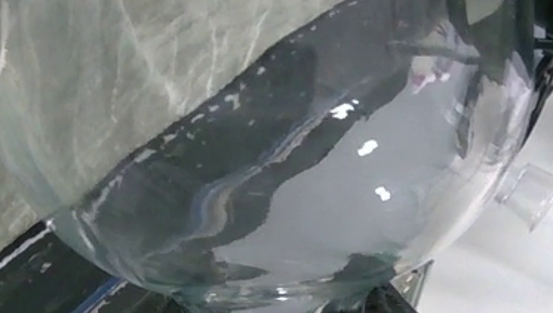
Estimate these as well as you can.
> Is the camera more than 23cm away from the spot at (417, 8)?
nope
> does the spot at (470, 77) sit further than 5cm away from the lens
yep
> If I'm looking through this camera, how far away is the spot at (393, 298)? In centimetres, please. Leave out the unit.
11.2
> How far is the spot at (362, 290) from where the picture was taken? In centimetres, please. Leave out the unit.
10.8
